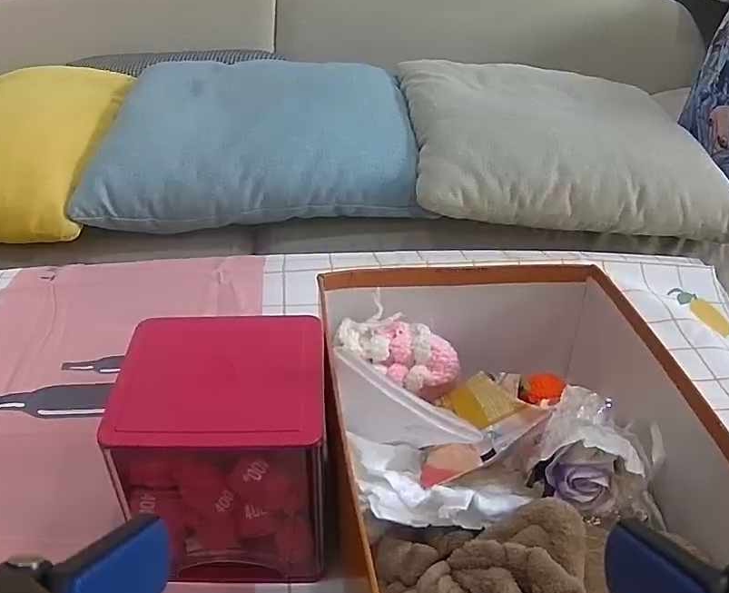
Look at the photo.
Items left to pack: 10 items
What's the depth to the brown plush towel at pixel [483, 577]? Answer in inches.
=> 12.0 inches
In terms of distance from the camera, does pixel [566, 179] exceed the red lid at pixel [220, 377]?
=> yes
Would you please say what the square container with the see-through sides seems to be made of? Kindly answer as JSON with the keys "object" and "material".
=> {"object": "square container", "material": "plastic"}
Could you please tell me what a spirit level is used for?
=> A spirit level is used to check whether a surface is perfectly horizontal or vertical.
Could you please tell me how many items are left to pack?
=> 10 items are left.
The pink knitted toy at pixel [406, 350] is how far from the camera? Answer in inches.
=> 18.3 inches
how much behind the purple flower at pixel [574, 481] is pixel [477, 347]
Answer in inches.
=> 5.7 inches
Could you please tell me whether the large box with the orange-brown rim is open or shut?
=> The box is open at the top.
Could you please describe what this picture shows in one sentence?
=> A red-lidded container and an open box of assorted soft and wrapped items sit on a patterned cloth in front of a sofa with yellow, blue and grey cushions.
